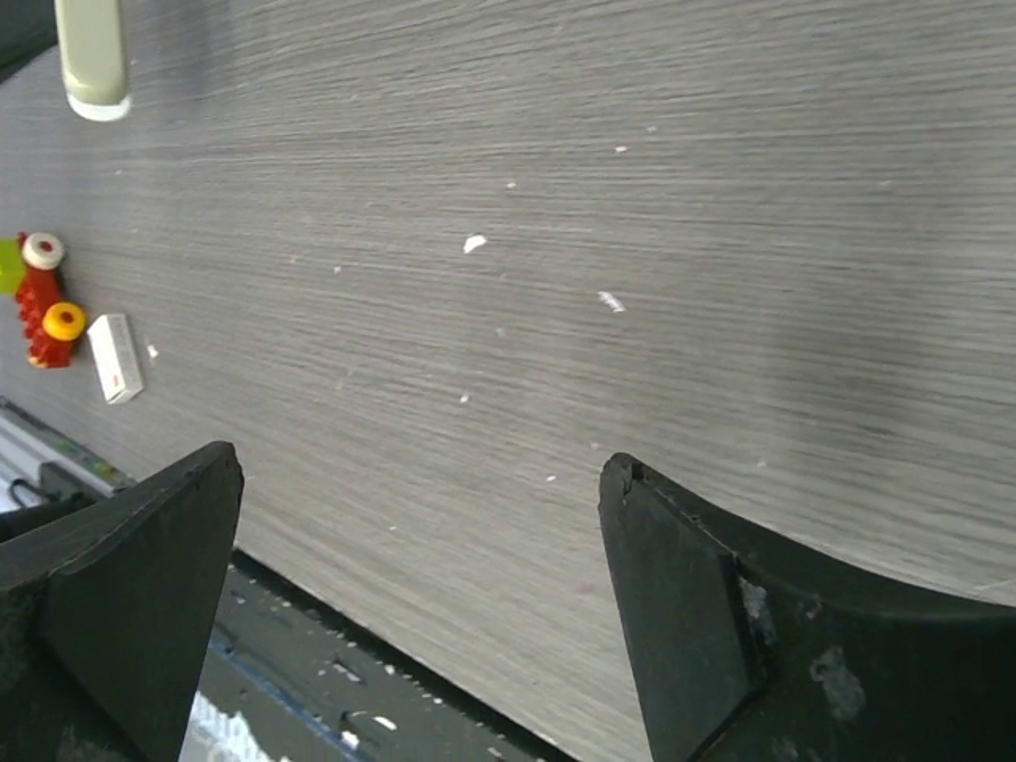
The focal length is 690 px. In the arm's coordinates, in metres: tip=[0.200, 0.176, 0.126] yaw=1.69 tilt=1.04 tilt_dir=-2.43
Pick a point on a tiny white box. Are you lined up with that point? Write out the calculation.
Tiny white box: pixel (111, 337)
Spot straight below the gripper: (651, 414)
Gap right in the image ≈ -0.377 m
Gap up in the image ≈ 0.021 m
Image right, in the arm's axes = (cos(yaw), sin(yaw)) = (cos(1.69), sin(1.69)) = (-0.119, 0.993)
Image up, in the arm's axes = (-sin(yaw), cos(yaw)) = (-0.993, -0.119)
Move = gap right · image right + gap up · image up = -0.377 · (-0.119, 0.993) + 0.021 · (-0.993, -0.119) = (0.024, -0.377) m
Goal = tip + move = (0.200, 0.176) + (0.024, -0.377) = (0.224, -0.201) m
Length of the move = √(0.024² + (-0.377)²) = 0.378 m
Lined up (within 0.02 m)? 0.378 ≥ 0.02, so no
